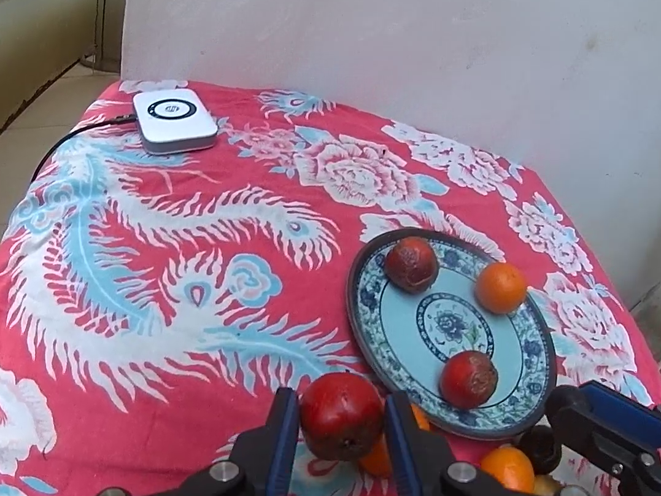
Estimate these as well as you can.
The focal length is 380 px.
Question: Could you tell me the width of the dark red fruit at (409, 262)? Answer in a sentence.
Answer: The dark red fruit at (409, 262) is approximately 0.031 metres in width.

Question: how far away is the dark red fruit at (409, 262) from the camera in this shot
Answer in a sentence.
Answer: The dark red fruit at (409, 262) is at a depth of 0.209 metres.

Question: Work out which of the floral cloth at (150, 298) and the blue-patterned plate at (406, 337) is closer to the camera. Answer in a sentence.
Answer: Of the two, the floral cloth at (150, 298) and the blue-patterned plate at (406, 337), the one nearest the camera is the floral cloth.

